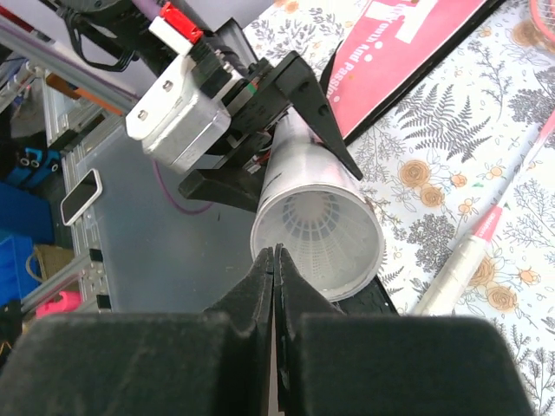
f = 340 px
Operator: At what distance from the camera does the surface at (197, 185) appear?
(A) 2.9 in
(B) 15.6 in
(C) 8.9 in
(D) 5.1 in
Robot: C
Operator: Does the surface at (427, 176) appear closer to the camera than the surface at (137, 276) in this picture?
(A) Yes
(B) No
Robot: A
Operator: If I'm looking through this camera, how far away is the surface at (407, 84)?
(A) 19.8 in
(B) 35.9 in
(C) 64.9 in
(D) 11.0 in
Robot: A
